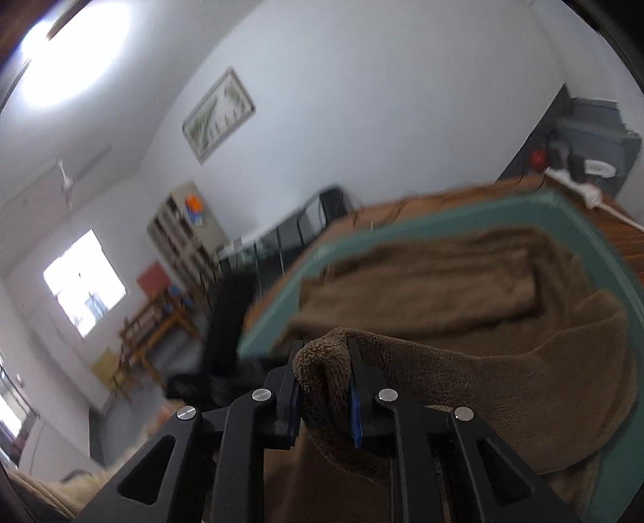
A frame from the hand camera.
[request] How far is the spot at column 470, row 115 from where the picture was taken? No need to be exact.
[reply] 134 centimeters
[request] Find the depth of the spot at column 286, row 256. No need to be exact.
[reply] 266 centimeters
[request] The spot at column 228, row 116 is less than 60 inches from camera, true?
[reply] no
